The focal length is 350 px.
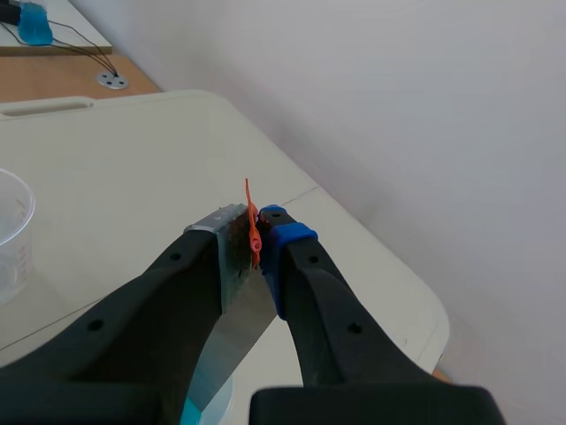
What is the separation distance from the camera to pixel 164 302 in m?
0.076

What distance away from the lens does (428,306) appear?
1.588 feet

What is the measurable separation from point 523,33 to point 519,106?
0.308 feet

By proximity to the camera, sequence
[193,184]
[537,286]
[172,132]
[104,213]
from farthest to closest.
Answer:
[537,286]
[172,132]
[193,184]
[104,213]

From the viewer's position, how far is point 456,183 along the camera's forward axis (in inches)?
22.46

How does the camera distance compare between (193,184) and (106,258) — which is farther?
(193,184)

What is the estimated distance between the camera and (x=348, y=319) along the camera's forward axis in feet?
0.222

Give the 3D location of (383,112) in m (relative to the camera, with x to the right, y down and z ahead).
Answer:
(0.164, -0.170, 0.599)

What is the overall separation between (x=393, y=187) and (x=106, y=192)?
0.473 meters

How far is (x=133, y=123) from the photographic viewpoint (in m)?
0.480

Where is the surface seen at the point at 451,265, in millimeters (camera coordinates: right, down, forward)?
(298, 100, 629)

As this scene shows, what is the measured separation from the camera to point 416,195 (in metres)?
0.620

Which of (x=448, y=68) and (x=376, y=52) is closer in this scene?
(x=448, y=68)

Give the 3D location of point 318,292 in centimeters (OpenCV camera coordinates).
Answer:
(0.7, 1.8, 7.6)

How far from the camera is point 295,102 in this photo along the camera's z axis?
0.699 m

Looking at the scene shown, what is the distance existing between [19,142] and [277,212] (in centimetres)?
40.1

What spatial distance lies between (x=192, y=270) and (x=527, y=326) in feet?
2.267

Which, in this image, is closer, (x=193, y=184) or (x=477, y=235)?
(x=193, y=184)

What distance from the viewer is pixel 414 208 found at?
24.87 inches

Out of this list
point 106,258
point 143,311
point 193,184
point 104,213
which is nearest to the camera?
point 143,311

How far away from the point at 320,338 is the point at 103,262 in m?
0.329

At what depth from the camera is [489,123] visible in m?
0.510

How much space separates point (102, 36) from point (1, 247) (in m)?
0.974
